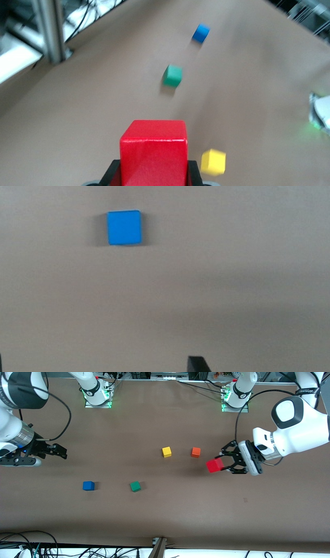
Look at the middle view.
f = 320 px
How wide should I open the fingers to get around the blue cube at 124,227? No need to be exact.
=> 5 cm.
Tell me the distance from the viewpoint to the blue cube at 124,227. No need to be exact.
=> 47 cm.
